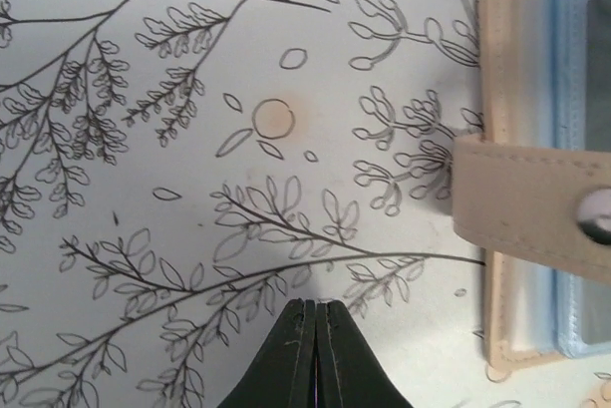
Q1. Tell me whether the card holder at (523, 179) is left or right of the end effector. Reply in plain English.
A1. Hmm, right.

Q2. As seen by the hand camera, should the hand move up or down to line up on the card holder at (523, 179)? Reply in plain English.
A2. Looks like up.

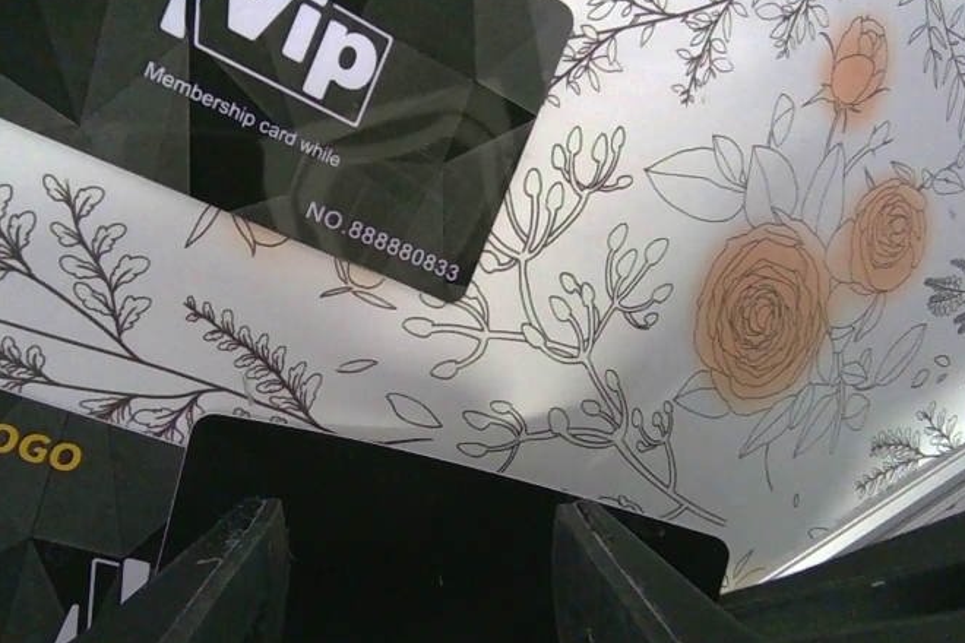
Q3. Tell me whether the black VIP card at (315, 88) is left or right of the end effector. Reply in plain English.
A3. Hmm, left.

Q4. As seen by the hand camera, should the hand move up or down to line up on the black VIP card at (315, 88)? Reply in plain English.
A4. Looks like up.

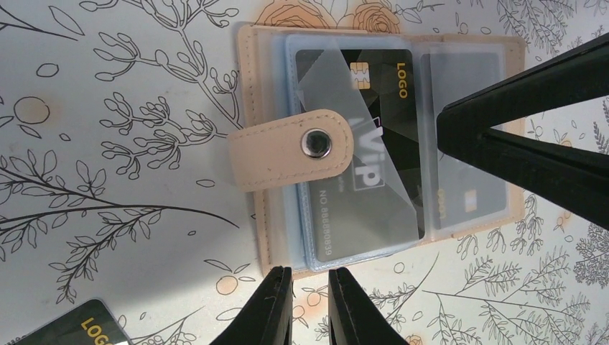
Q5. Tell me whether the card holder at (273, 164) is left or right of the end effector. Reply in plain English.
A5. Hmm, left.

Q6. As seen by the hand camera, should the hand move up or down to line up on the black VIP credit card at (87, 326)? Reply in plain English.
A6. Looks like down.

